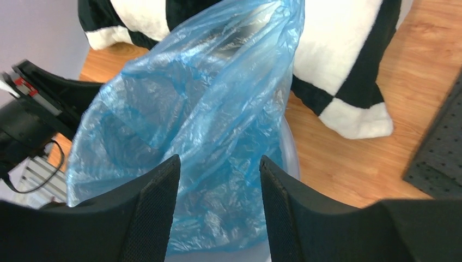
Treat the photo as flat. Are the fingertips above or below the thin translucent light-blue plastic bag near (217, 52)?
below
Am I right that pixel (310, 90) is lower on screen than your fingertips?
no
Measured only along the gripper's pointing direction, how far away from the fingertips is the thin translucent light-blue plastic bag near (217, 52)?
about 10.9 cm
